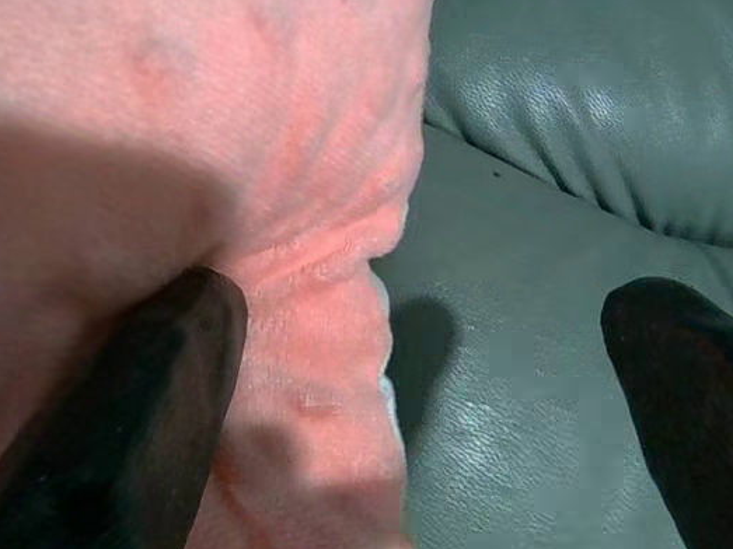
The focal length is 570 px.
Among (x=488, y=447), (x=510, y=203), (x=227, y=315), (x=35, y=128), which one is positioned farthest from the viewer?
(x=510, y=203)

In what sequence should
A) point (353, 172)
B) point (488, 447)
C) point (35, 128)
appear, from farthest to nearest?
point (488, 447) > point (353, 172) > point (35, 128)

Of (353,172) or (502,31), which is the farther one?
(502,31)

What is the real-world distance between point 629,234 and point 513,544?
11.5cm

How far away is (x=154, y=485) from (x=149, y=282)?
0.029m

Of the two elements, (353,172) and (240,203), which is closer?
(240,203)

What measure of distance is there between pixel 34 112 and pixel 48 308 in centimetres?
2.4

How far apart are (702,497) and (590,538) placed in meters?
0.102

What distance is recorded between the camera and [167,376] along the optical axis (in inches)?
2.68

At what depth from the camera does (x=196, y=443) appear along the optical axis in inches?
3.09

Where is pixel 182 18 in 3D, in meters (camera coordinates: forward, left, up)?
(0.075, 0.024, 0.034)

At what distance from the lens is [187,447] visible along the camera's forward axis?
0.075 metres

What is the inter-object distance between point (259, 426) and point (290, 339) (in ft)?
0.056

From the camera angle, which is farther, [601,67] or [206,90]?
[601,67]

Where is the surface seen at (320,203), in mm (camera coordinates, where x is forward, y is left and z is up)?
(110, 9, 14)

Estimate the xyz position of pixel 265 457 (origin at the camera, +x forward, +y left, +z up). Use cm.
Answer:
(10.7, 1.9, -3.4)

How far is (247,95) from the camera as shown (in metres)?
0.082

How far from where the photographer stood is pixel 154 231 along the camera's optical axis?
0.257 feet

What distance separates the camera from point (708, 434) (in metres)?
0.072

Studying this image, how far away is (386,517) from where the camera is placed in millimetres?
112

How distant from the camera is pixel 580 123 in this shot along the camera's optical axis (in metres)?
0.195

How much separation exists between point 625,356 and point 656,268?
0.120 metres

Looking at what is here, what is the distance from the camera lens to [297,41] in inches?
3.59
